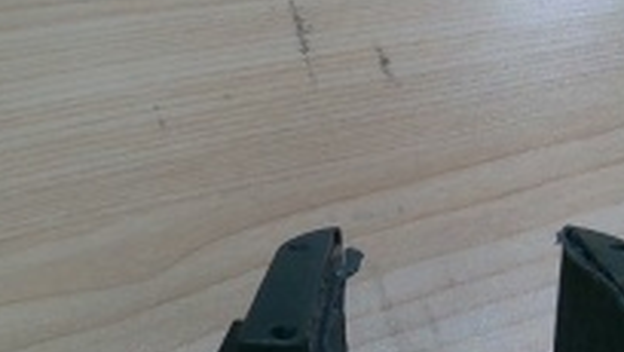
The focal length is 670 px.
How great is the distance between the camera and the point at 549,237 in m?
0.155

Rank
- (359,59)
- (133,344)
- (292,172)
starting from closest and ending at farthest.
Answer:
(133,344) → (292,172) → (359,59)

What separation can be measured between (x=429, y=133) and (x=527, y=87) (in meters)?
0.033

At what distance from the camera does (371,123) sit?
0.587 feet

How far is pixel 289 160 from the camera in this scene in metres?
0.173

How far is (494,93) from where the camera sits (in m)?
0.183

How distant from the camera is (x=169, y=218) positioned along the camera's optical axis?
165mm

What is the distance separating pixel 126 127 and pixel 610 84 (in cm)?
13.3

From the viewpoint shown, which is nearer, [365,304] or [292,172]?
[365,304]

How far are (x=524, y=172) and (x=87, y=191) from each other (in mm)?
110

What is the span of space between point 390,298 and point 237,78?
0.259ft

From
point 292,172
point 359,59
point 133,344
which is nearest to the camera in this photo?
point 133,344

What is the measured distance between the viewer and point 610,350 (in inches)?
3.12

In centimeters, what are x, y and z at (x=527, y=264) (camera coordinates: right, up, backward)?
(5.1, -2.1, -15.1)

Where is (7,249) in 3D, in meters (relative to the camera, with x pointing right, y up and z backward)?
(-0.071, -0.018, -0.163)

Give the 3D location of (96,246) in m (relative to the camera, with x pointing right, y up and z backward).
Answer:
(-0.050, -0.017, -0.162)

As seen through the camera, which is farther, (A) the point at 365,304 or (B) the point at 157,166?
(B) the point at 157,166

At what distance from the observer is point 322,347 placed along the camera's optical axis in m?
0.078

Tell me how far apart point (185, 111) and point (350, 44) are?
5.1cm

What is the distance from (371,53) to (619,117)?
71mm

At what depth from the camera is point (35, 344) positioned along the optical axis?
148mm

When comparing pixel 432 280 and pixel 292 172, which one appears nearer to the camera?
pixel 432 280

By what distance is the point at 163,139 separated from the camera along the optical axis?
18.0cm
